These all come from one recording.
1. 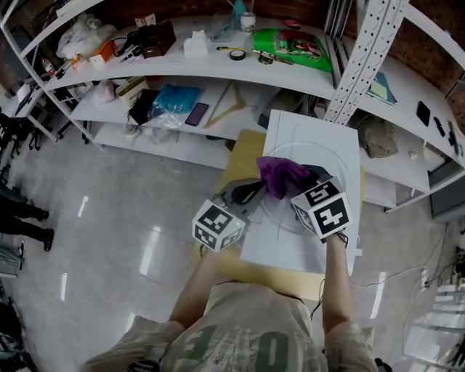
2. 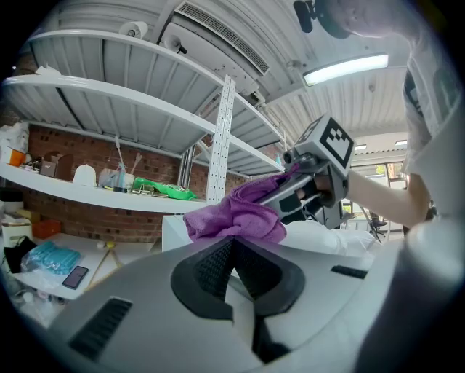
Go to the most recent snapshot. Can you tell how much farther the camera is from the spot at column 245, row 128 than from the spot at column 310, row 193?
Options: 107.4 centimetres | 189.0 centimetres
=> 107.4 centimetres
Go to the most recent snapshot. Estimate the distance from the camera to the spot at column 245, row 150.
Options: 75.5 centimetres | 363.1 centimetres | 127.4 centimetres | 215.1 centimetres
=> 75.5 centimetres
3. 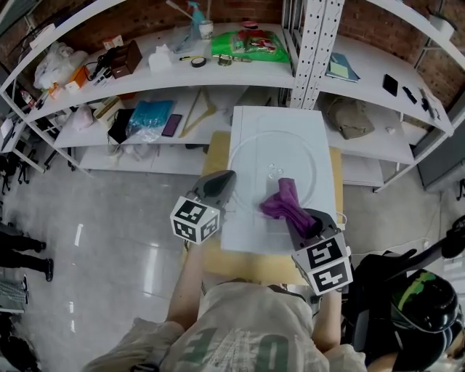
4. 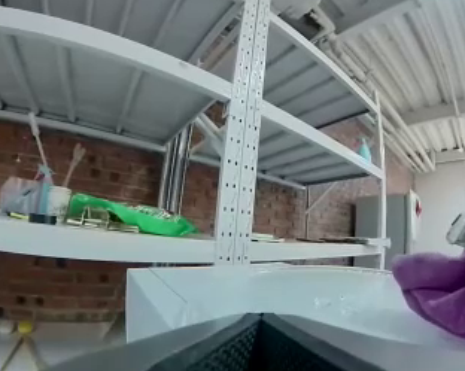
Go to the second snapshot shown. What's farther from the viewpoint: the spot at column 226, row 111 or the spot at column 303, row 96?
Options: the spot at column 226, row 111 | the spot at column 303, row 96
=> the spot at column 303, row 96
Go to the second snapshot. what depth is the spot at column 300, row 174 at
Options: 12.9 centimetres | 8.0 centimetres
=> 12.9 centimetres
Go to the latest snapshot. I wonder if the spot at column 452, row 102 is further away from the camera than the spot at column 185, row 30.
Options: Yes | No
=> Yes
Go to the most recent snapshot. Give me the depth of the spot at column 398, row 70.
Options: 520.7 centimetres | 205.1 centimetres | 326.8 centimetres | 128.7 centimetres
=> 205.1 centimetres
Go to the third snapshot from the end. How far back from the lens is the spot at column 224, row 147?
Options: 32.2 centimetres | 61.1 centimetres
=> 61.1 centimetres
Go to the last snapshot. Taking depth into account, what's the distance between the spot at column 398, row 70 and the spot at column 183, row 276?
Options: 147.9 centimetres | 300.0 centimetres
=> 300.0 centimetres
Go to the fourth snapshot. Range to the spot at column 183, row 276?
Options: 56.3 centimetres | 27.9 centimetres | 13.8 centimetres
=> 27.9 centimetres
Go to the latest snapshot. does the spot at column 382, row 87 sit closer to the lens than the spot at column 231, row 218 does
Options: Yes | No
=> No
